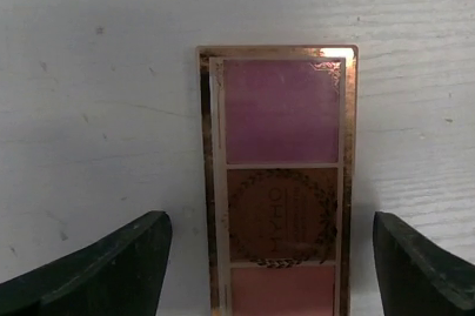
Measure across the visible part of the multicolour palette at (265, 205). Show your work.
Real size: about 4.5 cm
Endpoints: (207, 206), (350, 204)
Size in the image = sqrt((350 - 207)^2 + (206 - 204)^2) = 143 px
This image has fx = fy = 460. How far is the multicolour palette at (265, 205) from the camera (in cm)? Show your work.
Distance from the camera = focal length * real size / size in the image = 460 * 4.5 / 143 = 14.5 cm
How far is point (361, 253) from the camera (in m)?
0.157
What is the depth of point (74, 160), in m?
0.146
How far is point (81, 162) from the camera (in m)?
0.146
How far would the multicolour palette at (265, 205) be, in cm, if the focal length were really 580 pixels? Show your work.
Distance from the camera = focal length * real size / size in the image = 580 * 4.5 / 143 = 18.3 cm
